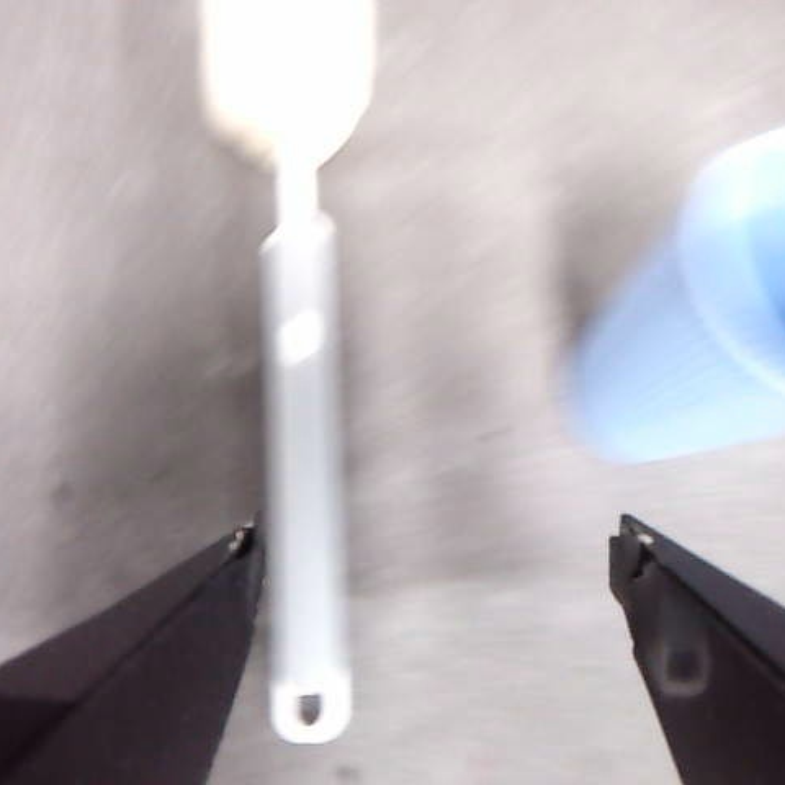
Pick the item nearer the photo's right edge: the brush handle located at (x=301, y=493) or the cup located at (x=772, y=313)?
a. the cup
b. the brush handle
a. the cup
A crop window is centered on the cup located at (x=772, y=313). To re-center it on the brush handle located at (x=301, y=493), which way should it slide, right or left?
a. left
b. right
a. left
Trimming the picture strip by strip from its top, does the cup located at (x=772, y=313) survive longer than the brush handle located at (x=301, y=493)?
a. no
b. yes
a. no
